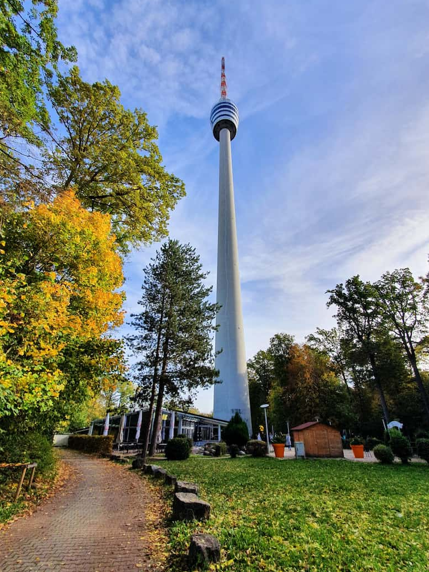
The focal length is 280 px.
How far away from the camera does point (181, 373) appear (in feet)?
52.1

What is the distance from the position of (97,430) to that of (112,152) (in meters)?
29.3

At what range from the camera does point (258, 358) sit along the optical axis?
149 feet

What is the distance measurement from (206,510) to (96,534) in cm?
193

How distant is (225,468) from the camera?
11.6 m

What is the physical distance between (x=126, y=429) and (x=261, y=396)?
21075 millimetres

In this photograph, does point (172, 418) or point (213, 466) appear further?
point (172, 418)

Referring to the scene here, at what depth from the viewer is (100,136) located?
434 inches

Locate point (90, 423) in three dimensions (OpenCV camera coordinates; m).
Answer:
(-14.47, 15.99, 32.04)

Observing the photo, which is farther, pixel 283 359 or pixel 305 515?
pixel 283 359

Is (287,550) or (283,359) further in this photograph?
(283,359)

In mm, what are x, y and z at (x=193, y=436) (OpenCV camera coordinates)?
(-2210, 15729, 28752)

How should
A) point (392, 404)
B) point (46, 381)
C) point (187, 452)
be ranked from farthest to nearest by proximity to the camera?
point (392, 404)
point (187, 452)
point (46, 381)

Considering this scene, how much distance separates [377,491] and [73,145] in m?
15.0

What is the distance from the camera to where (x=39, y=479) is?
7951mm

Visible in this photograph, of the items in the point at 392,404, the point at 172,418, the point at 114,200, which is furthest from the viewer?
the point at 392,404

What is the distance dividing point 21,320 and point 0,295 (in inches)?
69.2

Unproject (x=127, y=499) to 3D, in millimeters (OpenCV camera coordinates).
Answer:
(-2241, 5536, 7078)

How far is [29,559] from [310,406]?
98.9ft

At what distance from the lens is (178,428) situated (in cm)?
2619

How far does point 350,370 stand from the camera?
3463 cm

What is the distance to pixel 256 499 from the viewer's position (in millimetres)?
6586

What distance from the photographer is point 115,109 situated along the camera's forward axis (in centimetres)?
1084
